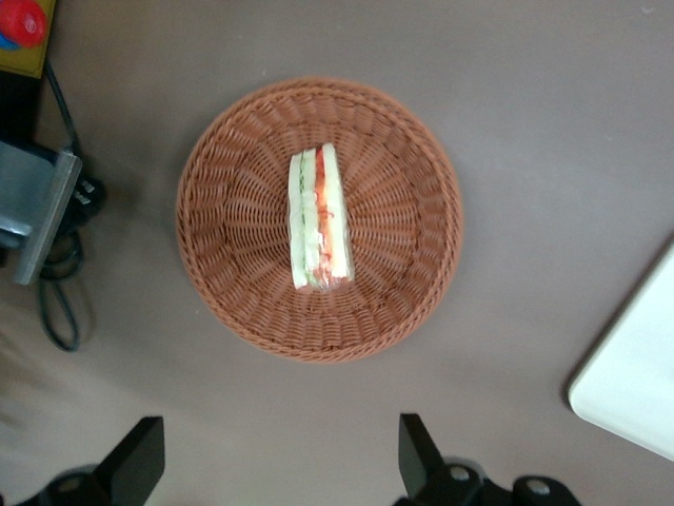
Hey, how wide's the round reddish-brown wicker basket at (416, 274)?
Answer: The estimated width of the round reddish-brown wicker basket at (416, 274) is 29.4 cm.
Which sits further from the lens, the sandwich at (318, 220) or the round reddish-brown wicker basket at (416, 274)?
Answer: Of the pair the round reddish-brown wicker basket at (416, 274) and the sandwich at (318, 220), the one farther out is the round reddish-brown wicker basket.
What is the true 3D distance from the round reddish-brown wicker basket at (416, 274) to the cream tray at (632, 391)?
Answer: The distance of the round reddish-brown wicker basket at (416, 274) from the cream tray at (632, 391) is about 31.3 cm.
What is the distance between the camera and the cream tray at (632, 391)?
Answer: The cream tray at (632, 391) lies at roughly 49.8 cm from the camera.
